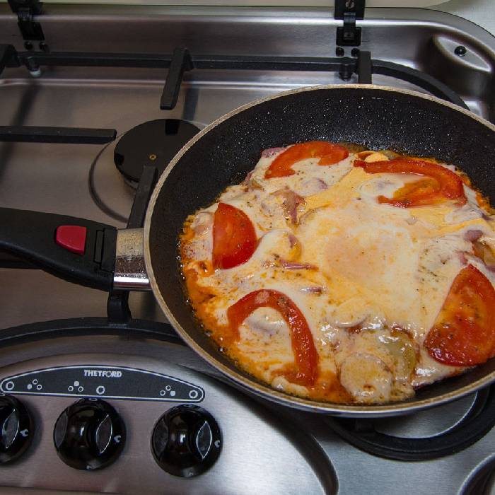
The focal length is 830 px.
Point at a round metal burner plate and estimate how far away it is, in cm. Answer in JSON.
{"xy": [117, 182], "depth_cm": 53.5}
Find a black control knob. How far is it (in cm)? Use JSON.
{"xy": [89, 435], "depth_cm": 41.4}
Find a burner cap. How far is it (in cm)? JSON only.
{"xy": [151, 146], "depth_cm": 53.7}
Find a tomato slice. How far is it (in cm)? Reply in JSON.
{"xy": [421, 188], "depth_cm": 48.2}
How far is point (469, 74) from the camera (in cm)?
56.1
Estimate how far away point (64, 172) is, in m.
0.545
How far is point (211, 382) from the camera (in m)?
0.439
